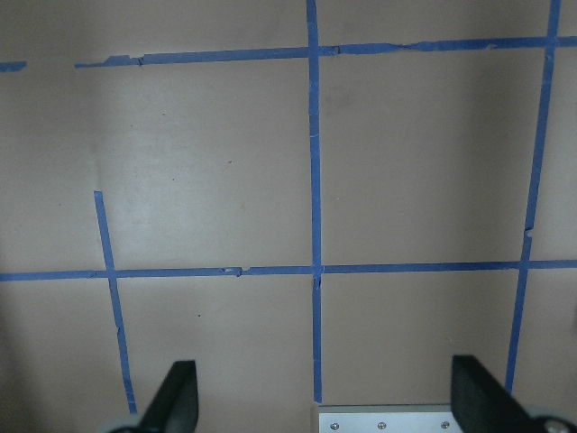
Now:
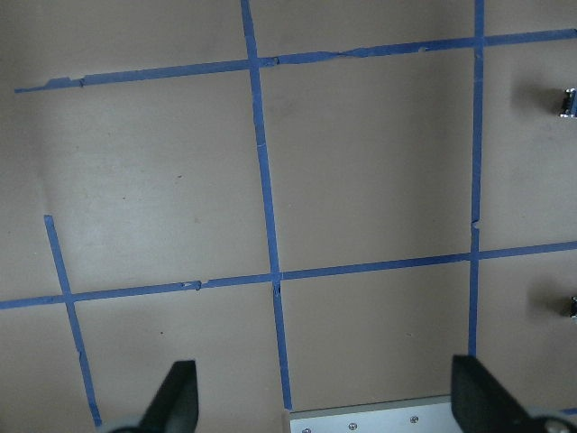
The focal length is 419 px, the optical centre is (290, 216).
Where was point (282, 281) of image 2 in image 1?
[323, 275]
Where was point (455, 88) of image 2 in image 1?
[521, 89]
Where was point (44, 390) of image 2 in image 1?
[81, 361]
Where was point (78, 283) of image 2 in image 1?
[122, 260]
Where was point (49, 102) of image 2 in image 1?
[107, 79]
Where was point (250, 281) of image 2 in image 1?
[290, 272]
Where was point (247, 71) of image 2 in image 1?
[306, 59]
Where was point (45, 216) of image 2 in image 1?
[95, 192]
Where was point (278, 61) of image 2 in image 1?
[338, 51]
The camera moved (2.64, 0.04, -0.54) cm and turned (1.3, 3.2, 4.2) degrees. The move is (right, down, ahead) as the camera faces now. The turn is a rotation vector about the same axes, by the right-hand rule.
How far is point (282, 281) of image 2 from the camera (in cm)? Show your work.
Same point in image 1: (323, 275)
Lens distortion: small
Corrected for the turn = (323, 275) rotated by (-1.3, -3.2, -4.2) degrees = (304, 283)
Parallax in x = 304 - 282 = 22 px
Pixels from centre = 304 - 290 = 14 px
Depth = (focal length * move right - pixels from centre * move ahead) / parallax = (419 * 2.64 - 14 * (-0.54)) / 22 = (1106.16 - (-7.56)) / 22 = 1113.72 / 22 = 50.6 cm
